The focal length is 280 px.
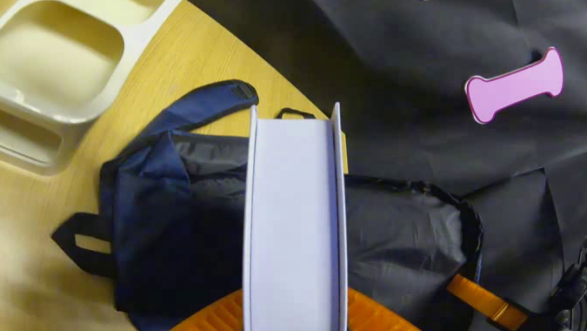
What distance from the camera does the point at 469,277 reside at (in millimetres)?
216

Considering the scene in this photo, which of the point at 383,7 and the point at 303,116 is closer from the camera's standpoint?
the point at 383,7

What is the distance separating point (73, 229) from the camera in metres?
0.184

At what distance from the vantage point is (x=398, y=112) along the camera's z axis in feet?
2.049

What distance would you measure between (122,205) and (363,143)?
25.88 inches

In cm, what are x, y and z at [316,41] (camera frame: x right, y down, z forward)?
(4.3, -26.5, 46.9)

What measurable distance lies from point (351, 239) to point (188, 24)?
0.450 m

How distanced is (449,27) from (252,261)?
0.541 metres

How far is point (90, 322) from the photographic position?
0.562ft

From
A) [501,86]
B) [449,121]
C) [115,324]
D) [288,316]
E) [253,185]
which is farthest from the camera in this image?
[449,121]

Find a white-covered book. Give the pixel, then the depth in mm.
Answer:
[293, 266], 100 mm

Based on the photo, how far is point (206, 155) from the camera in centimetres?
28.4

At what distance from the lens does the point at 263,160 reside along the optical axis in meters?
0.118

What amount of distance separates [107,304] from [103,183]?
139 mm

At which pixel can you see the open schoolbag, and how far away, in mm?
(163, 223), 245 mm

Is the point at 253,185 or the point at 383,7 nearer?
the point at 253,185

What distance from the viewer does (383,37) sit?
439 mm

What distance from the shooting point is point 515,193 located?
0.650 meters

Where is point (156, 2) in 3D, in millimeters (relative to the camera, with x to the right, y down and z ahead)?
(-107, -146, 160)
